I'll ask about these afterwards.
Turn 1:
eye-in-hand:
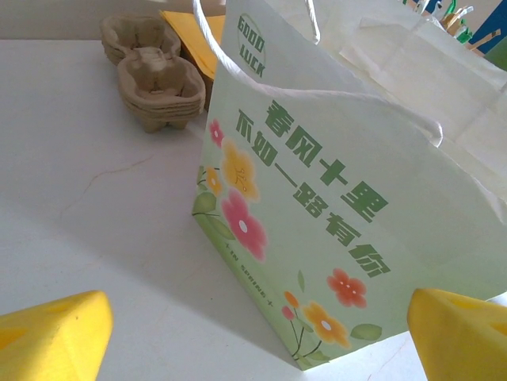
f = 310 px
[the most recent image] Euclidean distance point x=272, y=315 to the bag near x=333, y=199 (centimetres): 18.2
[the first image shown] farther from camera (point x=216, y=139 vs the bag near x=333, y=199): point x=216, y=139
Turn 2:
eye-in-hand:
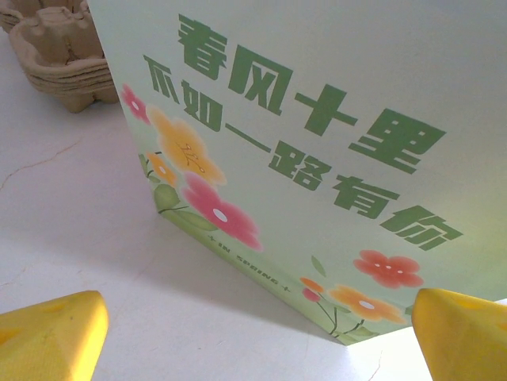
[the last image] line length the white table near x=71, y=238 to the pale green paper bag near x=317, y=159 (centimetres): 24.6
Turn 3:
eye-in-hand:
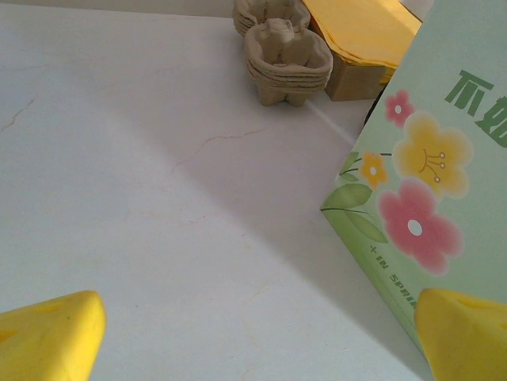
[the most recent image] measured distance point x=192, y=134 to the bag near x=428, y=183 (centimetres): 25.7
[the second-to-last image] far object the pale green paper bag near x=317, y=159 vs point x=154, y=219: point x=154, y=219
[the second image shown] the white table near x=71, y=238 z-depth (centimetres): 27.0
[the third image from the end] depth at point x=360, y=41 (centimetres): 25.3
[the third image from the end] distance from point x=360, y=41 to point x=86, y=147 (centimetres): 33.8
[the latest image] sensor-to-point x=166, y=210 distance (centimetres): 30.1
